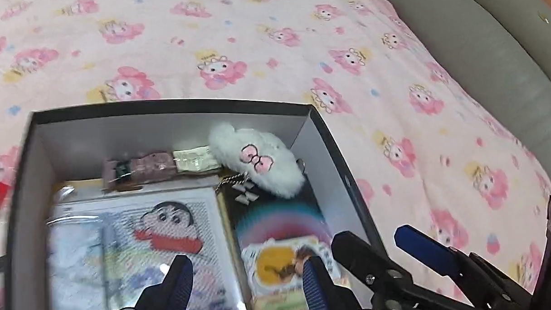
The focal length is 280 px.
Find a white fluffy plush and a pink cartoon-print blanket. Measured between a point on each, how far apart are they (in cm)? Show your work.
White fluffy plush: at (260, 155), depth ≈ 28.0 cm
Pink cartoon-print blanket: at (91, 21), depth ≈ 39.8 cm
Gap in the image plane ≈ 42.1 cm
Depth gap = 39.8 - 28.0 = 11.8 cm
Total distance = √(gap in the image plane² + depth gap²) = √(42.1² + 11.8²) = 43.7 cm
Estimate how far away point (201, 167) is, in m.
0.28
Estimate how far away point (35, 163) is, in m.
0.20
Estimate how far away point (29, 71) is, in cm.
30.8
